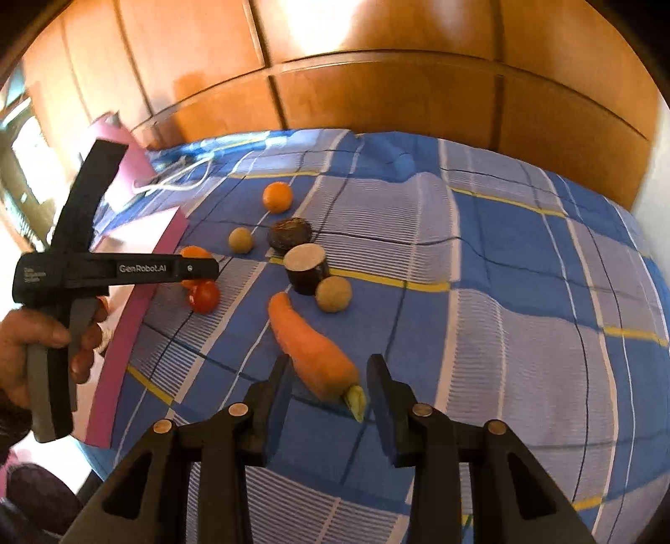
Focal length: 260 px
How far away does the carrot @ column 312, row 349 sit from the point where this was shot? I'd estimate 0.150 meters.
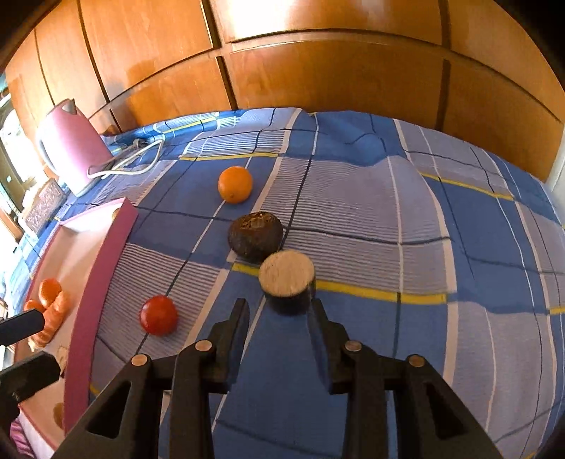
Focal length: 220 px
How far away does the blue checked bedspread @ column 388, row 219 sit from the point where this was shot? I'd estimate 0.173 meters.
